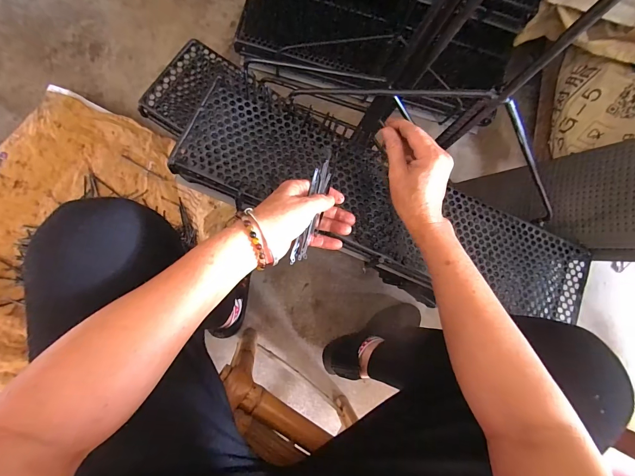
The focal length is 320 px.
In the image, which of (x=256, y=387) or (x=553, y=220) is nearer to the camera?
(x=256, y=387)

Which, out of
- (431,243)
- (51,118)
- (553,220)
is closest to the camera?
(431,243)

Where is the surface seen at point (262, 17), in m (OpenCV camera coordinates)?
(-0.120, -0.481, 0.691)

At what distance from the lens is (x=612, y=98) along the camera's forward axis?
62.5 centimetres

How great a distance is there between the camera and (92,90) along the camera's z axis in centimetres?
74.4

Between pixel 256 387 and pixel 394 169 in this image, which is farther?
pixel 256 387

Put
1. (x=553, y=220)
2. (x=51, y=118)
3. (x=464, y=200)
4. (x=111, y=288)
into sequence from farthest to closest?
(x=51, y=118) > (x=553, y=220) > (x=464, y=200) > (x=111, y=288)

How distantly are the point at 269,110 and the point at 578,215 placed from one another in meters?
0.501

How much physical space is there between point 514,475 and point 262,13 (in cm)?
85.1

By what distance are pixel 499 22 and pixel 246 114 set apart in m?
0.639

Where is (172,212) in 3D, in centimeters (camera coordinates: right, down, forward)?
(-32.8, -5.7, 72.5)

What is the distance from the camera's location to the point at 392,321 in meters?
0.717

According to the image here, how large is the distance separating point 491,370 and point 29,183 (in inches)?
35.46

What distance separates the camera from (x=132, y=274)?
0.279 meters

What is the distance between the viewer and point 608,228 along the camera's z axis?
46.3 cm

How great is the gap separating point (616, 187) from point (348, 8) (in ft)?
1.955

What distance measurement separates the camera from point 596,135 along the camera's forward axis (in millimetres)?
635

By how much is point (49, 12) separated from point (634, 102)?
1266 mm

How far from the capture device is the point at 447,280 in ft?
1.089

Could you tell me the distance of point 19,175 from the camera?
0.677 metres

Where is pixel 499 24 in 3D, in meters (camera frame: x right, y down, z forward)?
(0.400, -0.470, 0.694)

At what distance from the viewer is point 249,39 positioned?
702mm

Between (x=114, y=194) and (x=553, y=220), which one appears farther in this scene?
(x=114, y=194)
